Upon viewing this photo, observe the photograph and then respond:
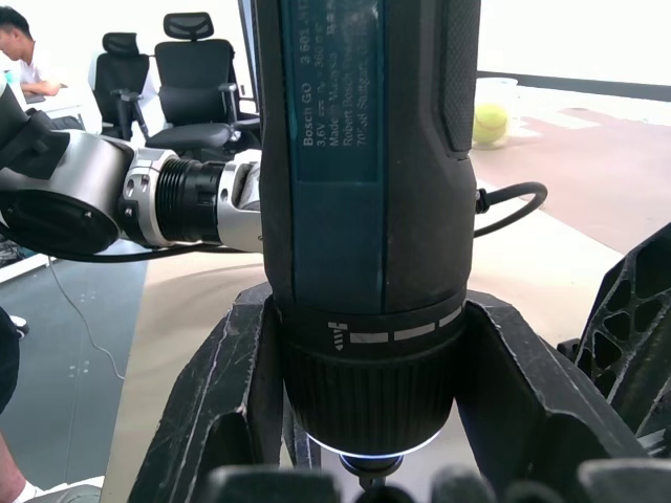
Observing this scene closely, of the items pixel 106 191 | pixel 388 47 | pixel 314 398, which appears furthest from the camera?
pixel 106 191

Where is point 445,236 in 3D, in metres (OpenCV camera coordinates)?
(0.018, -0.002, 0.066)

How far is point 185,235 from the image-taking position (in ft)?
0.904

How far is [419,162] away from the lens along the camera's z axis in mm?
62

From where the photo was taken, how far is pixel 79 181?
9.62 inches

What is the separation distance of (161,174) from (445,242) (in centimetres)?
24.7

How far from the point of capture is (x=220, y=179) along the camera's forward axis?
0.871 ft

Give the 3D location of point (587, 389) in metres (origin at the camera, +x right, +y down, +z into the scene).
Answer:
(0.038, 0.021, 0.060)

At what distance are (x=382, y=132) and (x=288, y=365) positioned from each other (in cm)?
4.9

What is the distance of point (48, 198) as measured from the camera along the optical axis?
23.9 centimetres

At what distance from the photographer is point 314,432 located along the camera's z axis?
8.6 cm

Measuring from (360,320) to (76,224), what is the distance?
0.815ft

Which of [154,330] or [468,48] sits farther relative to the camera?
[154,330]

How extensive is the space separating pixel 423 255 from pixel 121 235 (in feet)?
0.853

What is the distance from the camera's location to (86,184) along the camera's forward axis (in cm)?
24.7

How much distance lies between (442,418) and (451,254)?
0.040 m

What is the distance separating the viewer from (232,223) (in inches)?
10.42

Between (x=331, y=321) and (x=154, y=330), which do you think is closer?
(x=331, y=321)

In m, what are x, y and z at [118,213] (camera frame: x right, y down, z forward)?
(-0.141, -0.022, 0.264)

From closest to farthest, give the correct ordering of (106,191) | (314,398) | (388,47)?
(388,47), (314,398), (106,191)

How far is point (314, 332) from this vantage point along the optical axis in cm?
7.2
